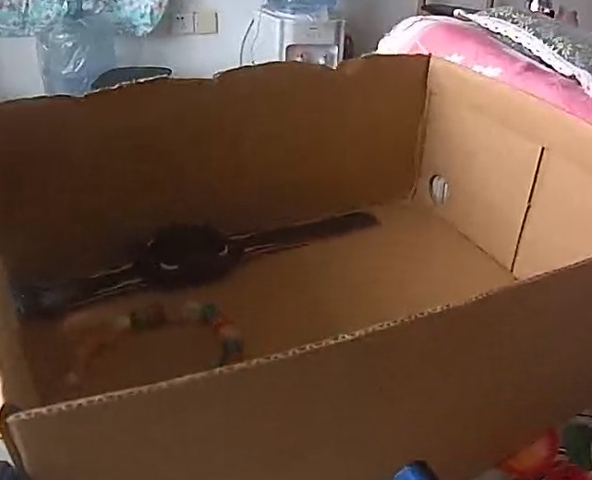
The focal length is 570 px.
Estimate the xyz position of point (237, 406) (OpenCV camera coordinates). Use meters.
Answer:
(-0.011, 0.033, 0.110)

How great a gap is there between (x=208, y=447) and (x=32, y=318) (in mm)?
211

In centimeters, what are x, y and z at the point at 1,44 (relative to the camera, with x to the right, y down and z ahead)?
(-101.9, -74.8, 177.0)

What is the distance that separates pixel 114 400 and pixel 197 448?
0.03 meters

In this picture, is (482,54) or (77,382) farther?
(482,54)

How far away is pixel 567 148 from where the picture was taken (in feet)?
0.97

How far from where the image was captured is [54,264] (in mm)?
311

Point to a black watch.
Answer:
(184,261)

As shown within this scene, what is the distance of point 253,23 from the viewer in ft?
6.62

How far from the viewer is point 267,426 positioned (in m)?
0.12

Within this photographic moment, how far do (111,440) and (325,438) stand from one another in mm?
56

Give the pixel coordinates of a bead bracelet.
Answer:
(202, 326)

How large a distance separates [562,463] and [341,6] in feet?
6.86

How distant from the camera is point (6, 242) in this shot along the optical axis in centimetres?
29.0

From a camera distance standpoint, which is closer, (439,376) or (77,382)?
(439,376)

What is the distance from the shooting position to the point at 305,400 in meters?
0.12

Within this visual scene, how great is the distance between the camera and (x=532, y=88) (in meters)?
0.69

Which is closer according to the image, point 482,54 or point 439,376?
point 439,376

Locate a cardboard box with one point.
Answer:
(341, 372)

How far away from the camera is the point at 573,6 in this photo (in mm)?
2271
